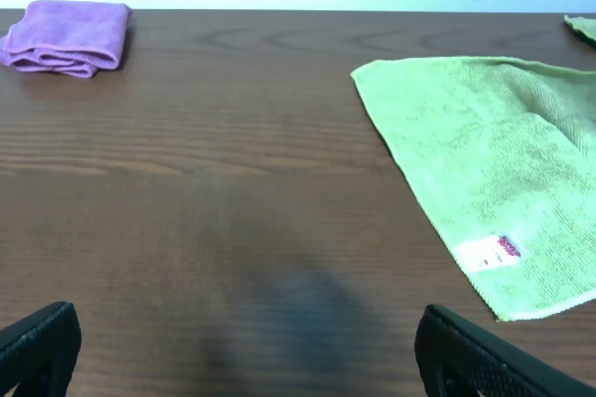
Operator: fingers to the white tag how far
1: 13.7 cm
2: 24.2 cm
Robot: 2
Operator: What planar move lines the claw up with the purple cloth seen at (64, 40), no forward motion?
1: left: 19.9 cm and up: 4.6 cm
2: right: 19.9 cm and down: 4.6 cm
3: left: 19.9 cm and down: 4.6 cm
4: right: 19.9 cm and up: 4.6 cm
Robot: 1
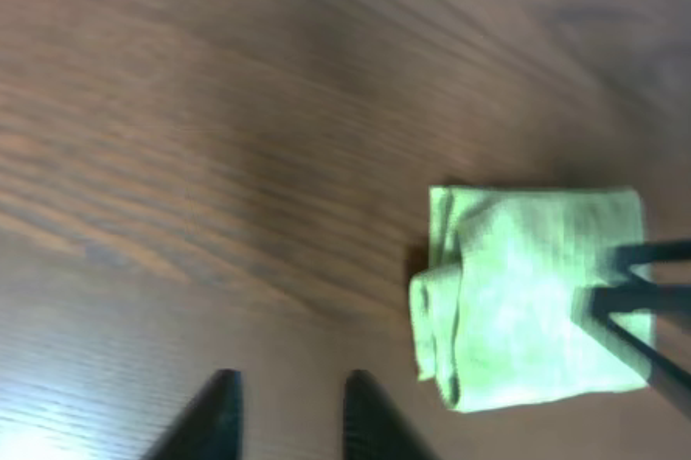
Operator: fingers to the green cloth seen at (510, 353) how far
1: 24.1 cm
2: 48.0 cm
3: 12.1 cm
Robot: 1
